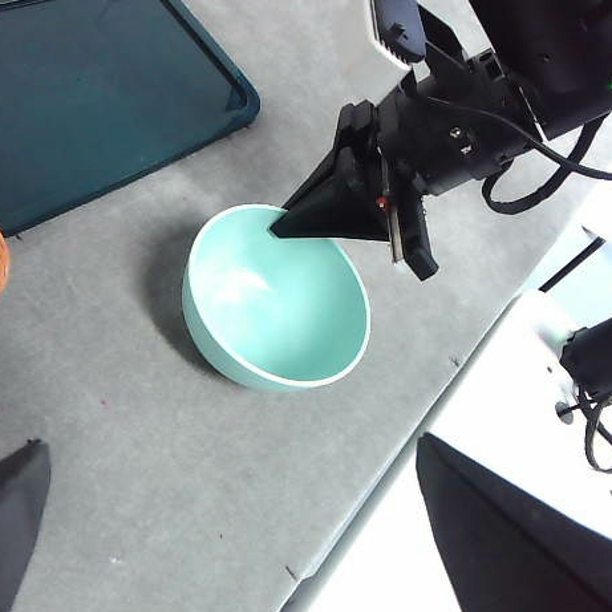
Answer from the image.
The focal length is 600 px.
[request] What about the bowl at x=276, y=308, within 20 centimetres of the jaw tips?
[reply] no
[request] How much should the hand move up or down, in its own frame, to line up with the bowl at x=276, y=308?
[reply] 7.5 centimetres down
